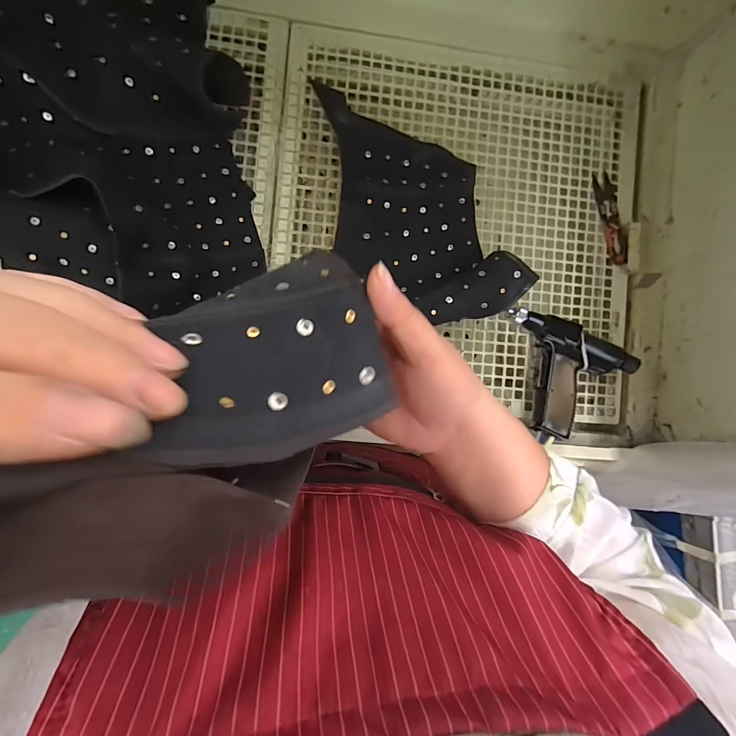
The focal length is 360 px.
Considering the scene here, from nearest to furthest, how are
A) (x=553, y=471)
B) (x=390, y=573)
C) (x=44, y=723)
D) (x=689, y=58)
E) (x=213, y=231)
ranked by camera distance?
(x=44, y=723) → (x=390, y=573) → (x=553, y=471) → (x=213, y=231) → (x=689, y=58)

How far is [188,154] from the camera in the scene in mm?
396

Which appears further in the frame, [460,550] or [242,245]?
[242,245]

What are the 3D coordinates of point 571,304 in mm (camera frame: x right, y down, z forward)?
(246, -77, 442)

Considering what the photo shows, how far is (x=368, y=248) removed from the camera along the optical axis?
16.55 inches

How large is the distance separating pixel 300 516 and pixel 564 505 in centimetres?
16.7

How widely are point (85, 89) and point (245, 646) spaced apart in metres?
0.498

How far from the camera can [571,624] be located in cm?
17.8

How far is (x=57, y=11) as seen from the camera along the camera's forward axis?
1.114 feet

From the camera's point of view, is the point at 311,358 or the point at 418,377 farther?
the point at 418,377

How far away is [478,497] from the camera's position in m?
0.243

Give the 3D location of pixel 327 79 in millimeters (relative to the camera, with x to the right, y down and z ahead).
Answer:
(-47, -334, 422)

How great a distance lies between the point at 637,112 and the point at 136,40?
559 millimetres

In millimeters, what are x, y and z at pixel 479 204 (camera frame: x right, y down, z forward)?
(133, -196, 436)

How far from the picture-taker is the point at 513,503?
0.231 m

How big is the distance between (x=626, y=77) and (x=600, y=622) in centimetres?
59.9

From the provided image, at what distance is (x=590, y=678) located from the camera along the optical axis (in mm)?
159

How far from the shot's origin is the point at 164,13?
1.225 feet

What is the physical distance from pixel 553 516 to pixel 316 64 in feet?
1.691

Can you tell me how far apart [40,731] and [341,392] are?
0.159 meters

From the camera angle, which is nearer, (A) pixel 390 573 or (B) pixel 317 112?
(A) pixel 390 573

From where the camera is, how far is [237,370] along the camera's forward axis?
0.133 m

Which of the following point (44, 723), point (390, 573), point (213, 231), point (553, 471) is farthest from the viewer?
point (213, 231)
